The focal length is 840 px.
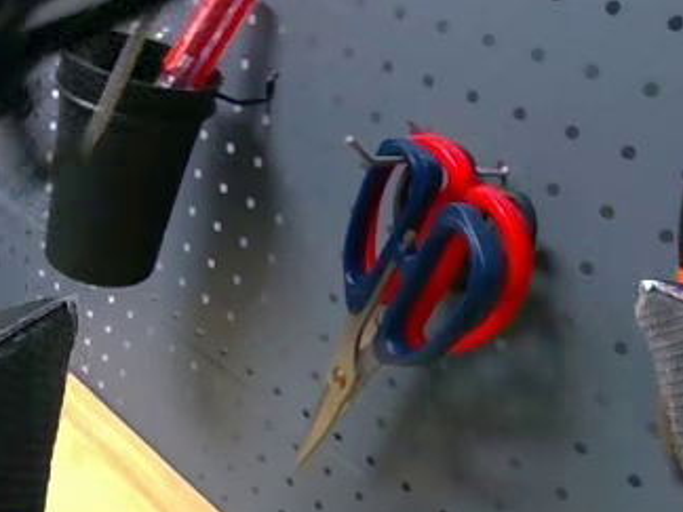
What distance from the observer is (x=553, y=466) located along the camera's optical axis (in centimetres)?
38.4

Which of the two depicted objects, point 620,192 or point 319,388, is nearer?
point 620,192

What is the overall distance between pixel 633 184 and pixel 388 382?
0.171 metres

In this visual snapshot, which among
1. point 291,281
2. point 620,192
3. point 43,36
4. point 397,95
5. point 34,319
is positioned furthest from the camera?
point 291,281

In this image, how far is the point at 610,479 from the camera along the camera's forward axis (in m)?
0.366

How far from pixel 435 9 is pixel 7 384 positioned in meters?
0.334

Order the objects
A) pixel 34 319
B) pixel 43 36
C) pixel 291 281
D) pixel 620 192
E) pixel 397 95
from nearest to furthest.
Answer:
pixel 34 319
pixel 43 36
pixel 620 192
pixel 397 95
pixel 291 281

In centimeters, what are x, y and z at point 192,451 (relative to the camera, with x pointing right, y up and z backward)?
(-10.3, -13.6, -56.8)

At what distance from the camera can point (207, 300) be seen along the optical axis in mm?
534

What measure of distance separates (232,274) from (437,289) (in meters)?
0.190

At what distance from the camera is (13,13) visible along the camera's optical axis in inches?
10.13

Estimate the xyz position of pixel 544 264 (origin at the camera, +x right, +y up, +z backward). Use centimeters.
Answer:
(8.7, -0.4, -36.5)

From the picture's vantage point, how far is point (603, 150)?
1.112 ft

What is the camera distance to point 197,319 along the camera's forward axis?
0.548 meters

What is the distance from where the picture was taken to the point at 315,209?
45.2 centimetres

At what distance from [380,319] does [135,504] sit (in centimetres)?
23.3

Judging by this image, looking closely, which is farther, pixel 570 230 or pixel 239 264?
pixel 239 264

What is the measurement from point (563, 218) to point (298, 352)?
0.630 ft

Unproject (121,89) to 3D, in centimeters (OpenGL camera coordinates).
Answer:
(-10.4, 7.9, -38.6)

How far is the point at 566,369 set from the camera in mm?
368

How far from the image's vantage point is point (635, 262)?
0.338 meters

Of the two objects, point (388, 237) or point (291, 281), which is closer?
point (388, 237)

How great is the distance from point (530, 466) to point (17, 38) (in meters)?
0.288
